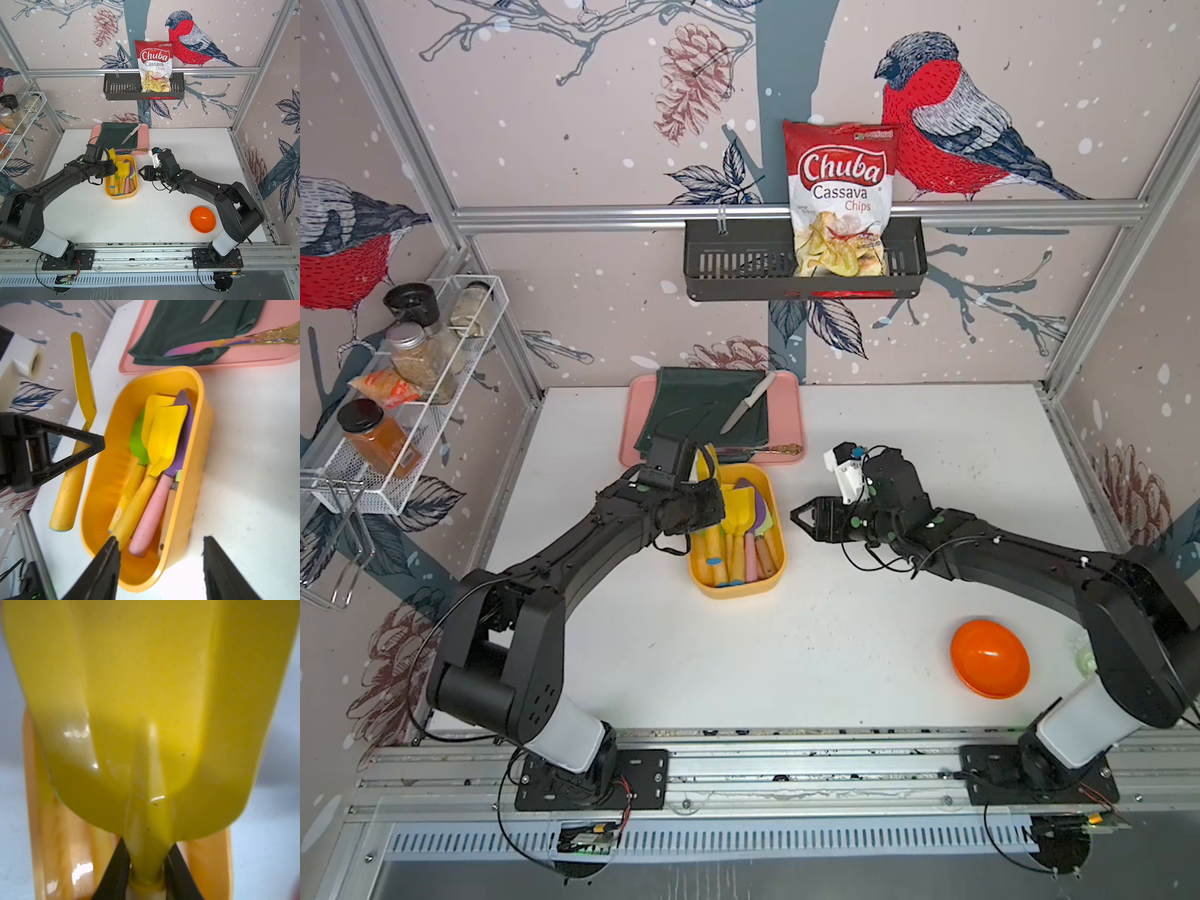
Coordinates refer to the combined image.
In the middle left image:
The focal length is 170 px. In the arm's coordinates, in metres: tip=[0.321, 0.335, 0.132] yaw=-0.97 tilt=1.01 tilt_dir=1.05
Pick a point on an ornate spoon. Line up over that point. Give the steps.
Ornate spoon: at (282, 334)
Where the gripper would land: (221, 536)
Offset right in the image ≈ 0.106 m
Offset up in the image ≈ 0.213 m
Image right, in the arm's axes = (cos(yaw), sin(yaw)) = (cos(-0.97), sin(-0.97)) = (0.565, -0.825)
Image up, in the arm's axes = (-sin(yaw), cos(yaw)) = (0.825, 0.565)
Move = offset right * image right + offset up * image up = 0.106 * (0.565, -0.825) + 0.213 * (0.825, 0.565) = (0.236, 0.033) m
New position = tip + move = (0.321, 0.335) + (0.236, 0.033) = (0.557, 0.368) m
Distance to move = sqrt(0.236^2 + 0.033^2) = 0.238 m
Already lined up (within 0.02 m)? 0.238 >= 0.02, so no
